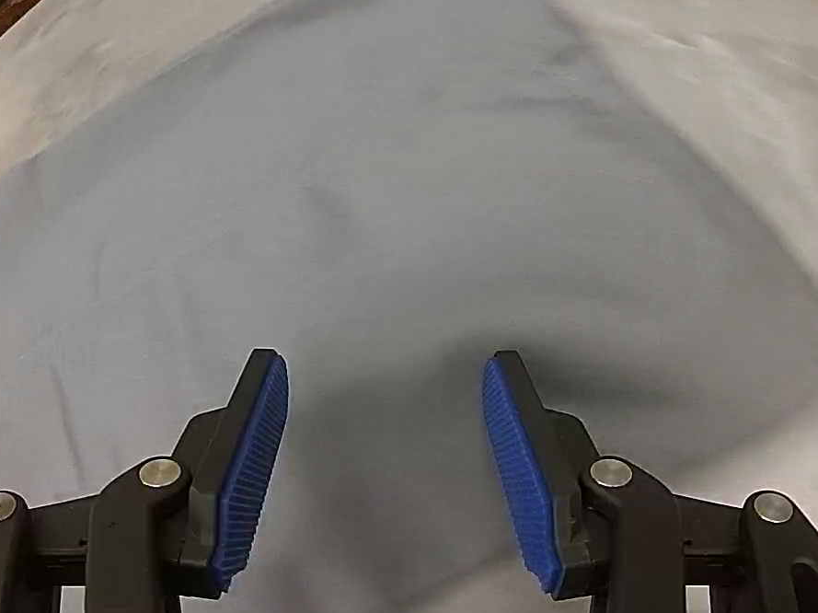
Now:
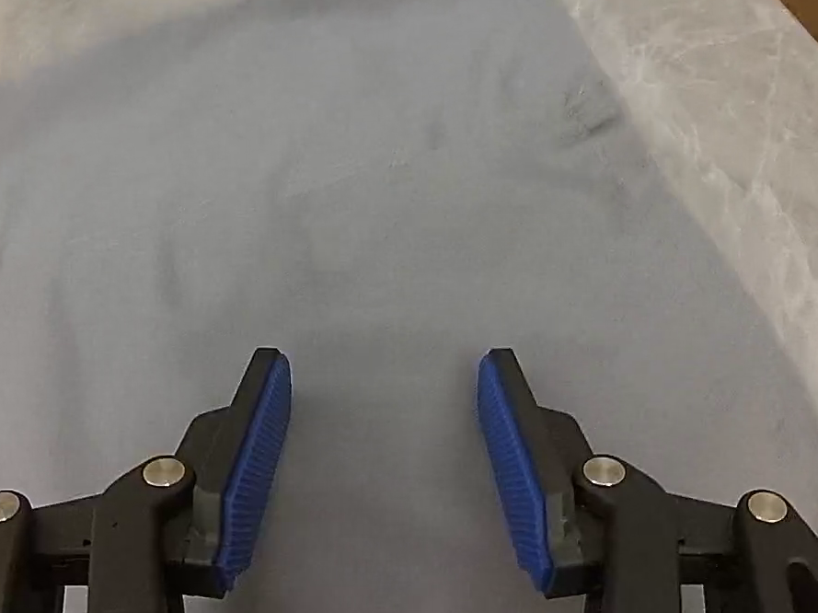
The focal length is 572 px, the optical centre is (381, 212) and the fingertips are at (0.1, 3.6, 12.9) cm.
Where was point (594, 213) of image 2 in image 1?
[571, 134]
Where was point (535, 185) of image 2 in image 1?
[516, 118]
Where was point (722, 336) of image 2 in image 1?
[702, 204]
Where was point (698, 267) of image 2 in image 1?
[671, 148]
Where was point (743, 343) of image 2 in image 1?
[727, 211]
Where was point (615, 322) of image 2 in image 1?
[604, 219]
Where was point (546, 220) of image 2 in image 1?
[530, 146]
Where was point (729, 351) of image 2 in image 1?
[710, 216]
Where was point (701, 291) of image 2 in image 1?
[677, 169]
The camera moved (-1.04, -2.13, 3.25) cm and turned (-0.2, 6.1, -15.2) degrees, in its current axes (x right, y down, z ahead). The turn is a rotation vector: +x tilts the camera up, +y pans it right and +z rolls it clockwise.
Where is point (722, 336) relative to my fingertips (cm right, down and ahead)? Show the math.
Match in image 1: (702, 204)
Lens distortion: too large to triangulate
Depth by eye ~ 13.7 cm
Right of the camera ~ 9.6 cm
Down from the camera ~ 3.5 cm
From the fingertips = (right, down, depth) - fingertips = (9.6, 3.5, 13.7) - (0.1, 3.6, 12.9) = (9.5, -0.1, 0.8) cm
If I closed now, would that point be between the fingertips? no
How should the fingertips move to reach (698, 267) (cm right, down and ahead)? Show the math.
Match in image 1: (671, 148)
Lens distortion: large, but it mostly cancels out here
Corrected for the turn = (671, 148) rotated by (0.2, -6.1, 15.2) degrees = (605, 216)
Shift in x = 605 - 698 = -93 px
Pixels from centre = 605 - 381 = 224 px
Depth = (focal length * move right - pixels from centre * move ahead) / shift = (572 * (-1.04) - 224 * 3.25) / (-93) = (-594.88 - 728) / (-93) = -1322.88 / (-93) = 14.2 cm
Right of the camera ~ 8.9 cm
Down from the camera ~ 1.5 cm
From the fingertips = (right, down, depth) - fingertips = (8.9, 1.5, 14.2) - (0.1, 3.6, 12.9) = (8.8, -2.1, 1.3) cm
If I closed now, would that point be between the fingertips? no
